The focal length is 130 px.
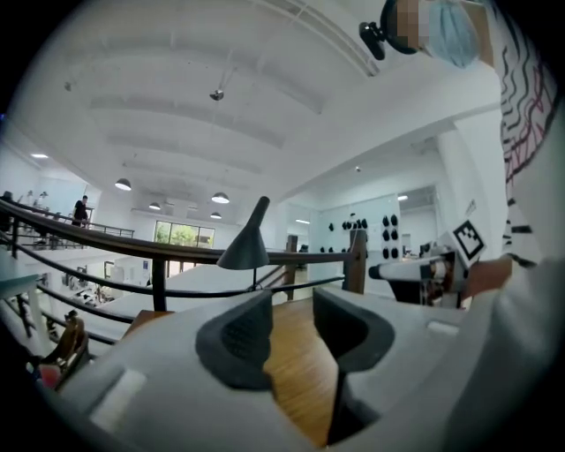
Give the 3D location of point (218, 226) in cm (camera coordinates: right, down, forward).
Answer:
(-360.1, 8.9, 654.1)

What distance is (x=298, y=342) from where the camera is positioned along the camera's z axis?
40.4 centimetres

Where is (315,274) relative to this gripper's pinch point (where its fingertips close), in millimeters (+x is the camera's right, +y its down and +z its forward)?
(941, 1629, 4139)

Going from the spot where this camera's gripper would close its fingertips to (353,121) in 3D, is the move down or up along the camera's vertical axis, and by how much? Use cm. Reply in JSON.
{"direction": "up", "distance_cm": 154.7}

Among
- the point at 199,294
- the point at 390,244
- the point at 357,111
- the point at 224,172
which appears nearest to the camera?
the point at 199,294

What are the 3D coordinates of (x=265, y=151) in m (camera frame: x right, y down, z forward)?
(-0.642, -2.157, 3.599)

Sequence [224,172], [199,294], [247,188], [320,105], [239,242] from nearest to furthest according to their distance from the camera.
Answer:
[239,242] < [199,294] < [320,105] < [224,172] < [247,188]

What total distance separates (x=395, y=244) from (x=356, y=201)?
5.157 feet

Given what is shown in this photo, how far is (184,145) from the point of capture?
293.6 cm

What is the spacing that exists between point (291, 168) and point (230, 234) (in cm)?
531.2

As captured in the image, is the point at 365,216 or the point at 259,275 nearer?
the point at 259,275

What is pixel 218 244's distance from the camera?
6.42m

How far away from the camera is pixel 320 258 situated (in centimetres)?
103.3

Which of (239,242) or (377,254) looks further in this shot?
(377,254)

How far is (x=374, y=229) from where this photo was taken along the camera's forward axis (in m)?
3.19

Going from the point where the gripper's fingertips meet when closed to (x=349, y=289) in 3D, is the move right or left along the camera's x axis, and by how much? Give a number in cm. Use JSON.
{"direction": "right", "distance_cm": 72.7}

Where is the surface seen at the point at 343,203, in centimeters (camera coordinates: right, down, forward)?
(175.7, -66.2, 393.1)

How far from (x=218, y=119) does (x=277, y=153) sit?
1837 mm

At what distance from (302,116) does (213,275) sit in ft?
11.76

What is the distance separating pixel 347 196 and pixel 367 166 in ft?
3.49

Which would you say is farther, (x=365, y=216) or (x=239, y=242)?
(x=365, y=216)

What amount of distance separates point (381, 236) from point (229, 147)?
4812 millimetres

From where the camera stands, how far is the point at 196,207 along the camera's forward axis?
562.3 centimetres

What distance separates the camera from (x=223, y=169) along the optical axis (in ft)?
13.52

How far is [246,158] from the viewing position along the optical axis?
381.0 cm

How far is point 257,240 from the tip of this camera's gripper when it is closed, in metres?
0.35

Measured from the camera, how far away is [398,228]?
8.827 feet
